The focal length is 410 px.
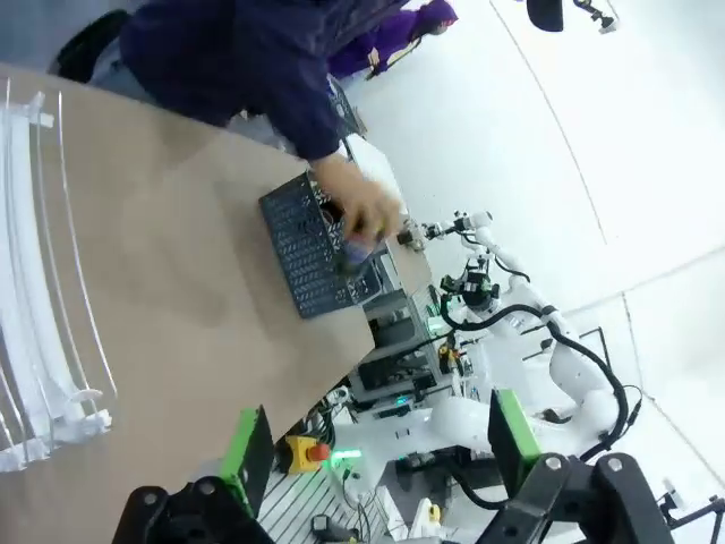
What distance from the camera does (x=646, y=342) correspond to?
3482mm

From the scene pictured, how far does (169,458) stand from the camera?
419 mm

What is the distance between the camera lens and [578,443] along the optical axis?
0.770m

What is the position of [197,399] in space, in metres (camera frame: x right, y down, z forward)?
(-0.220, 0.160, 0.502)

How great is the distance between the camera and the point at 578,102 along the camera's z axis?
3.396m

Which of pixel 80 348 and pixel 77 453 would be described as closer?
pixel 77 453

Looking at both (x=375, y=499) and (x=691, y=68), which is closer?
(x=375, y=499)

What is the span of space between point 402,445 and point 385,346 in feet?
5.980

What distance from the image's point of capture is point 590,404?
2.565 feet

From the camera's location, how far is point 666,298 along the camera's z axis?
3.360m

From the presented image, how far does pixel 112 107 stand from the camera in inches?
19.41

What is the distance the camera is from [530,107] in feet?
11.702

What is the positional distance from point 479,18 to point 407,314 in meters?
3.149

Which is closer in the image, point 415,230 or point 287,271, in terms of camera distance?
point 287,271

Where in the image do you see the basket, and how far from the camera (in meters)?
[296, 244], 0.826 meters

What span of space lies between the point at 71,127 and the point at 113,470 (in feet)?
1.380

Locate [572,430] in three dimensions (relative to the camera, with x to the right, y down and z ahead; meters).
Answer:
(0.467, 0.337, 0.796)

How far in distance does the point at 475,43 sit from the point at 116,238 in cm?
419.7
